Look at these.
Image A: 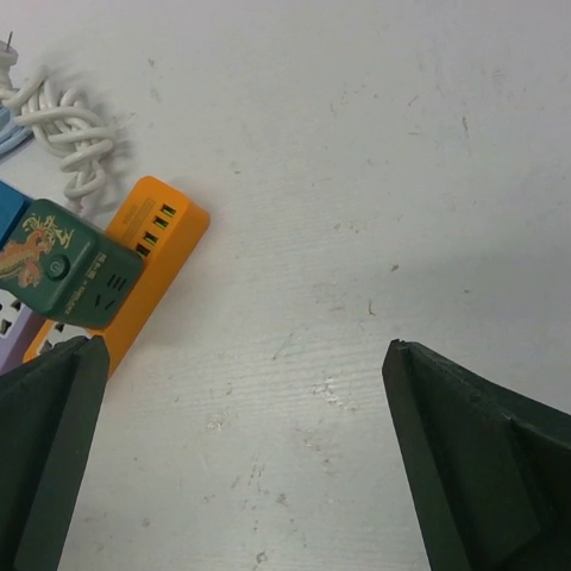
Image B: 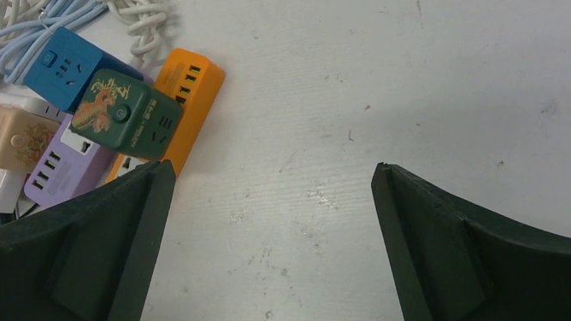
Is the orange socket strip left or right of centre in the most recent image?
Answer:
Left.
